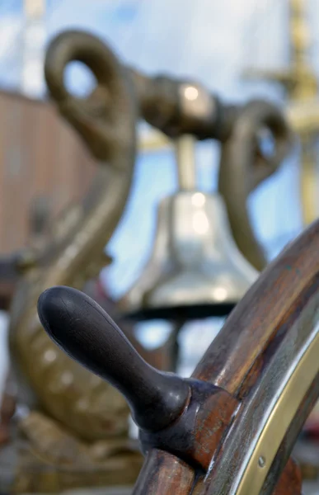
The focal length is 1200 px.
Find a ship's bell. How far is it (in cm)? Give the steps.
Position in the image: (189, 256)
Edge pixels: (181, 319), (191, 136)
Span in the image = √((191 - 181)² + (319 - 136)²) = 183 px
Actual span ≈ 31.9 cm
Depth = focal length × actual span / span in the image = 1200 × 31.9 / 183 = 209.2 cm
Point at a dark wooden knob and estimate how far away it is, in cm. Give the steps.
Position in the image: (110, 355)
Edge pixels: (43, 293), (176, 417)
Span in the image = √((176 - 43)² + (417 - 293)²) = 182 px
Actual span ≈ 15.3 cm
Depth = focal length × actual span / span in the image = 1200 × 15.3 / 182 = 100.9 cm
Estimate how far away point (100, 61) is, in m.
2.034
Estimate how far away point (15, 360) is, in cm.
185.3
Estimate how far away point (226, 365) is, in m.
1.056
